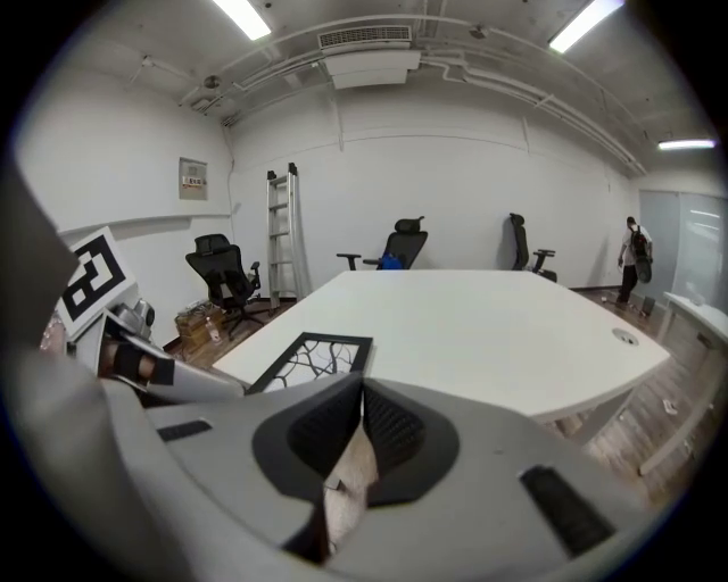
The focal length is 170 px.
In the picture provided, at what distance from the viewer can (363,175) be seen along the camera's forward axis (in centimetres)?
195.7

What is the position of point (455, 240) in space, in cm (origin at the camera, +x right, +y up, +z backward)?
(120.1, 61.0, -203.4)

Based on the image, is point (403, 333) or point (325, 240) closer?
point (403, 333)

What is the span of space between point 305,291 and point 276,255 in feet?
2.192

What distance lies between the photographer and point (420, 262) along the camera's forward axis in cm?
217.1

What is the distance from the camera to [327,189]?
6.739 ft

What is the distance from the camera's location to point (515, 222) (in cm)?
170.0

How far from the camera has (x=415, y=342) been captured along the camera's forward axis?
0.848ft

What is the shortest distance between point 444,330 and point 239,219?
3.099 metres

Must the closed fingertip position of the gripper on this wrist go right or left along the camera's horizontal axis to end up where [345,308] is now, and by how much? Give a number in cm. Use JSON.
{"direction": "left", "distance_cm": 3.5}

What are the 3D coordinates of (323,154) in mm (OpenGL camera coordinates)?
(-528, 1776, -1914)

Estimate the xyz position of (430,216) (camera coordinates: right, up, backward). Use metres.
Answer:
(0.852, 0.897, -2.000)

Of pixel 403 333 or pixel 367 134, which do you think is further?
pixel 367 134

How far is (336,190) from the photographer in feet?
6.712

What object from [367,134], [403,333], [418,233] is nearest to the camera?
[403,333]

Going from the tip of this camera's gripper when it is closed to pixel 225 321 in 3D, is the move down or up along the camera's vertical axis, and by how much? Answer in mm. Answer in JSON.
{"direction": "down", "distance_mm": 396}

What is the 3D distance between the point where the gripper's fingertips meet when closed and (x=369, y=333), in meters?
0.187

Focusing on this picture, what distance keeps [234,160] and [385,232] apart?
2.705 m

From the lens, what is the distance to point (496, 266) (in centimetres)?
203.4

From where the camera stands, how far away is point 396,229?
1.722 meters

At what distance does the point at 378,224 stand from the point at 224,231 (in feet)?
7.600

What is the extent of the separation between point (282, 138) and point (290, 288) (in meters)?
2.233

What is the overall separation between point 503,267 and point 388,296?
2493mm

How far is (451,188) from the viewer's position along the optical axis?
1858 mm

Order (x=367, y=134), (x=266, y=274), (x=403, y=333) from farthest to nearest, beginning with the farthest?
(x=266, y=274) > (x=367, y=134) > (x=403, y=333)

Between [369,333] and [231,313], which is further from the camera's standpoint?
[231,313]

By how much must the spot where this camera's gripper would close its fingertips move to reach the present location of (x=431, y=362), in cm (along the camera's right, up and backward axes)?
(10.1, -5.0, -10.9)
